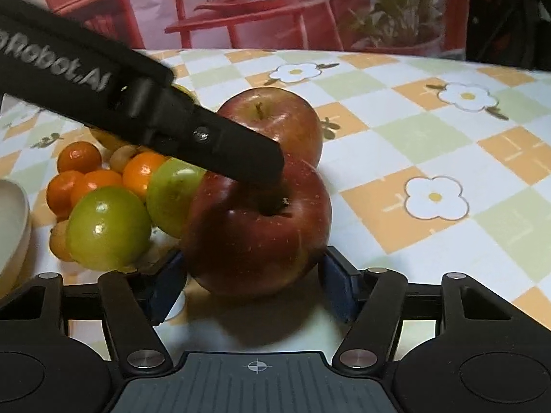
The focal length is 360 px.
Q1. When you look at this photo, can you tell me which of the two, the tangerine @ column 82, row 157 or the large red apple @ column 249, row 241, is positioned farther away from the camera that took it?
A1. I'd go with the tangerine.

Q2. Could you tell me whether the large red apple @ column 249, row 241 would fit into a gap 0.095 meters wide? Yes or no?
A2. Yes

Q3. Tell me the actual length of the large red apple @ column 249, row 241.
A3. I'd say 0.06 meters.

